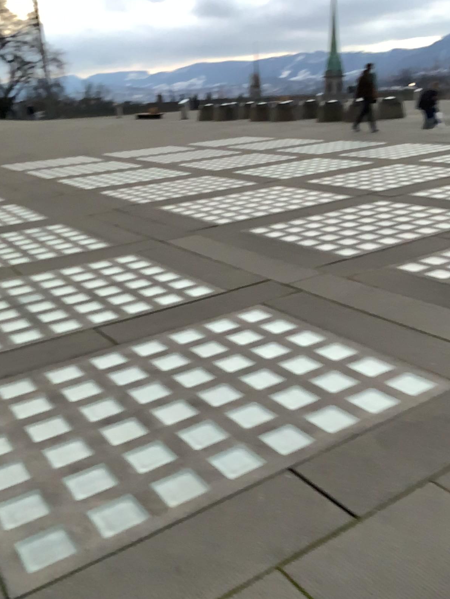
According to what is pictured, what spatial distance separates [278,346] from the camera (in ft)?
11.8

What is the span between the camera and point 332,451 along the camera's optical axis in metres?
2.54

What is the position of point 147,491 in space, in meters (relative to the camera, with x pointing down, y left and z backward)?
(0.75, 0.30, -2.35)

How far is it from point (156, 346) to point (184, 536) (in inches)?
68.3

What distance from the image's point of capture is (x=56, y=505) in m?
2.31

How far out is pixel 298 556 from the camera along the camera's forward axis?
77.4 inches

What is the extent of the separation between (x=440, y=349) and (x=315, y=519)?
165 cm

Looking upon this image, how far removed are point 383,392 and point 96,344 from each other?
5.96 ft

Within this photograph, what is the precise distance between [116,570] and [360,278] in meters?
3.35

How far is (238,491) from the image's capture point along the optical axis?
2320mm

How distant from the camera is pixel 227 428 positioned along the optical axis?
2.77 m

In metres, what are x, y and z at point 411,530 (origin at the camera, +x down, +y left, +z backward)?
(0.79, -0.64, -2.04)

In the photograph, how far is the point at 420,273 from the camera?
486 centimetres

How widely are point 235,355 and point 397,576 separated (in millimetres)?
1827

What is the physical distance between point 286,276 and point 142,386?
210cm

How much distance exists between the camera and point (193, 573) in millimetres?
1924

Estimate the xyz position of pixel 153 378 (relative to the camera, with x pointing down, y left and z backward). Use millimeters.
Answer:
(430, 391, -3309)

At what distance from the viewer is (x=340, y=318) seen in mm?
3990
